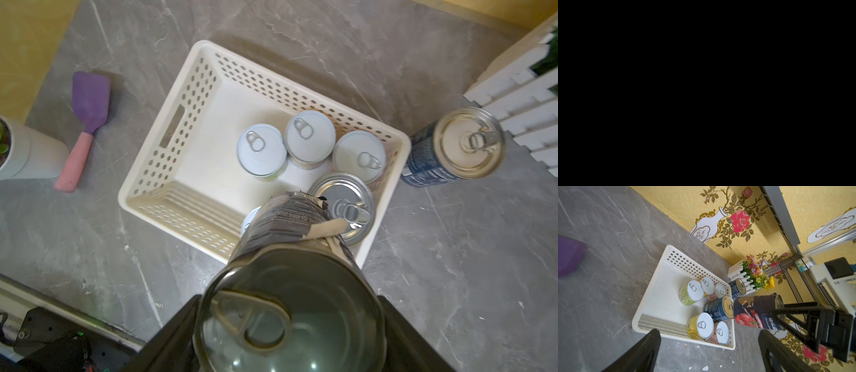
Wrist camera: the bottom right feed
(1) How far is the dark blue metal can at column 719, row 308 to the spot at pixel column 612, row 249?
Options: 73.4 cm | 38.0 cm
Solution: 38.0 cm
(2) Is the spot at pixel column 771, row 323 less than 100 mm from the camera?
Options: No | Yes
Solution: No
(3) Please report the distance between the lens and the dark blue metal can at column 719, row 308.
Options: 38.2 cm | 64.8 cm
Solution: 38.2 cm
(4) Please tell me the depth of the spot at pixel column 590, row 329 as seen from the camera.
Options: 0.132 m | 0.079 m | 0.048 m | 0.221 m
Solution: 0.221 m
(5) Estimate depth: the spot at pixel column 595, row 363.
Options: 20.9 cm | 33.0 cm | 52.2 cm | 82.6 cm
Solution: 20.9 cm
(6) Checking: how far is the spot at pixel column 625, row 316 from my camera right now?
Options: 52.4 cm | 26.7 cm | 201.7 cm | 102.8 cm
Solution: 26.7 cm
